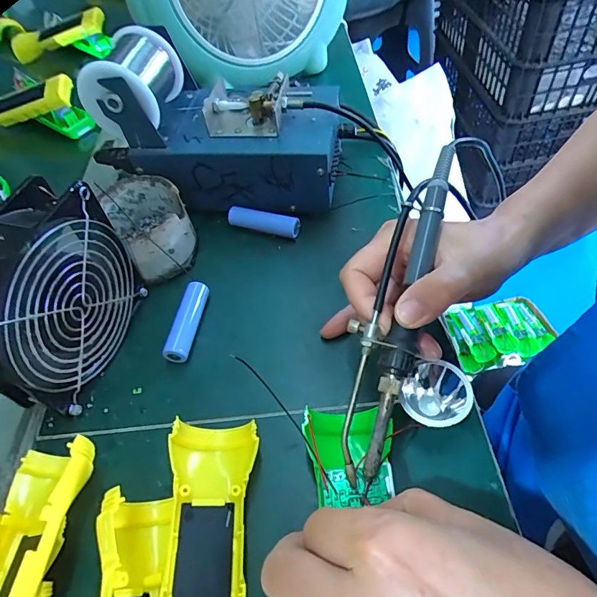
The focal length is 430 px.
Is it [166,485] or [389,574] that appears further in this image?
[166,485]

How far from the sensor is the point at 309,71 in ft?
1.85

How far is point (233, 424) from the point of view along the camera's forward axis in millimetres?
286

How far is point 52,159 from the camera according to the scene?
2.049 feet

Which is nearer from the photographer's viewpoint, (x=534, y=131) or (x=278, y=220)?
(x=278, y=220)

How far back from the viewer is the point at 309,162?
35.1 cm

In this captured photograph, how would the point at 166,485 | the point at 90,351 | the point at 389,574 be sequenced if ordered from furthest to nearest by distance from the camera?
the point at 90,351
the point at 166,485
the point at 389,574

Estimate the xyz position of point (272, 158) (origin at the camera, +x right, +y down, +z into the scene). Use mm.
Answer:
(-21, -116, 354)

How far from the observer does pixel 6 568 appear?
23.0cm

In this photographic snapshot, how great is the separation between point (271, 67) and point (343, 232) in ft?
0.90

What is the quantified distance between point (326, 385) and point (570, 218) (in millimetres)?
200

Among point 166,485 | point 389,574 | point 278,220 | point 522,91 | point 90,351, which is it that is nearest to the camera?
point 389,574

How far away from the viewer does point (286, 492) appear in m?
0.26

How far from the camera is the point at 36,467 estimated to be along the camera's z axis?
0.26 meters

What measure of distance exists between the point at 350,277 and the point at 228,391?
12.3 centimetres

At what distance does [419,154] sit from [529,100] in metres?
0.42

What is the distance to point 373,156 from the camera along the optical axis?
447 mm

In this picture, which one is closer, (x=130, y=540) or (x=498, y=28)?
(x=130, y=540)

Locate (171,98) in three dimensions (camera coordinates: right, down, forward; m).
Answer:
(-0.120, -0.190, 0.403)

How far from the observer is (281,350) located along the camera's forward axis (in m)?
0.32

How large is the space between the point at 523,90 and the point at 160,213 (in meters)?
0.95

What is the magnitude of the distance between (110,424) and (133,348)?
60 mm

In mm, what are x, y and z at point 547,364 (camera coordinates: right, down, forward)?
(128, 34, 219)
